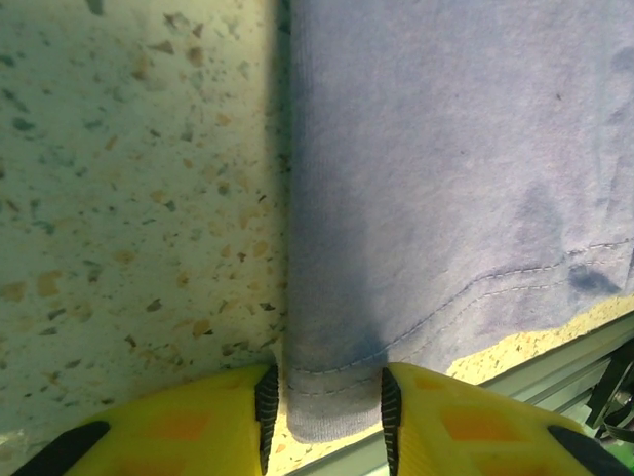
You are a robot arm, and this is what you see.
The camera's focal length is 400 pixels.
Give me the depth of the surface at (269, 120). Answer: 0.066 meters.
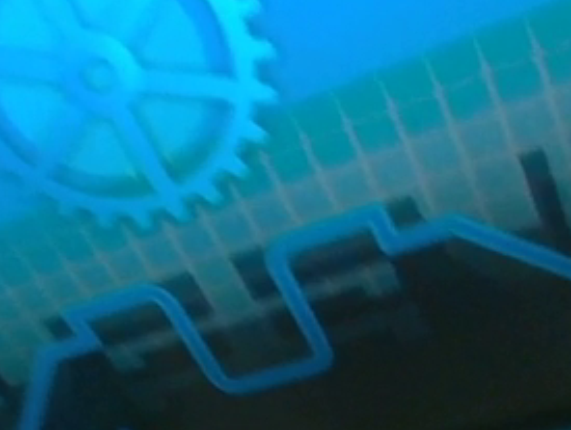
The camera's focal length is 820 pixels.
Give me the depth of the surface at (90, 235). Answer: 0.747 meters.
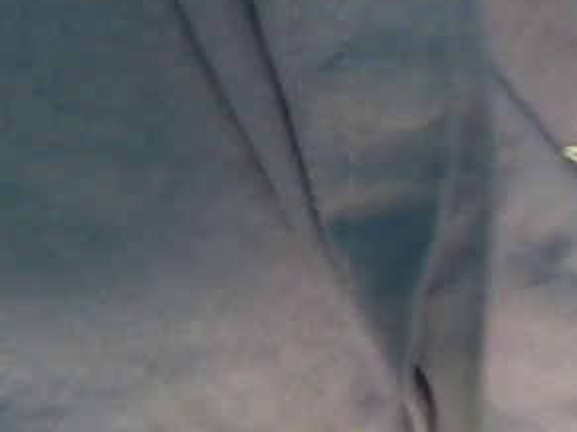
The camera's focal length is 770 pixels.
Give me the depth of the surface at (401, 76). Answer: 0.125 meters.
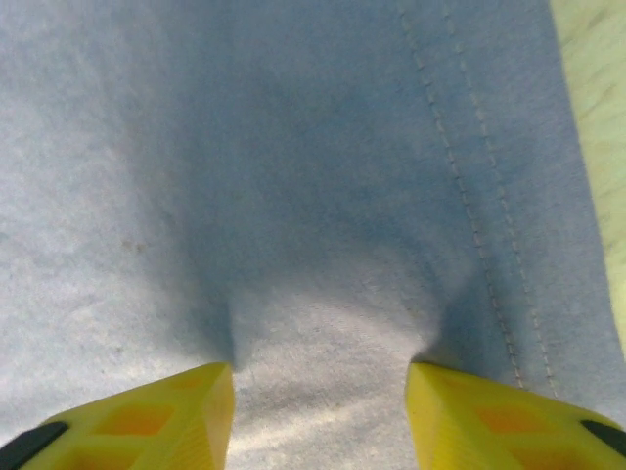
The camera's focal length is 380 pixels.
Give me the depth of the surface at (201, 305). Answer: 0.096 meters.
